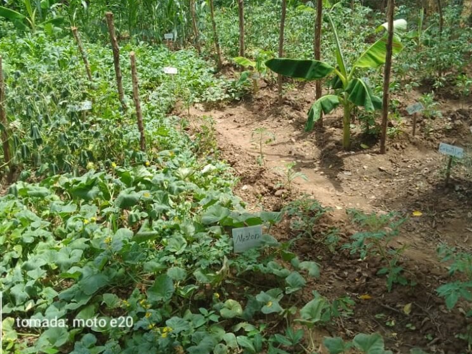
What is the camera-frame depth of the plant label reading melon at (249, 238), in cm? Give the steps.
Opposite edges: (232, 237), (262, 237)
Actual size across the view ≈ 18.1 cm
Size in pixels = 262 - 232 = 30 px
Focal length ≈ 500 px
Depth = focal length × actual size / size in pixels = 500 × 18.1 / 30 = 301.7 cm
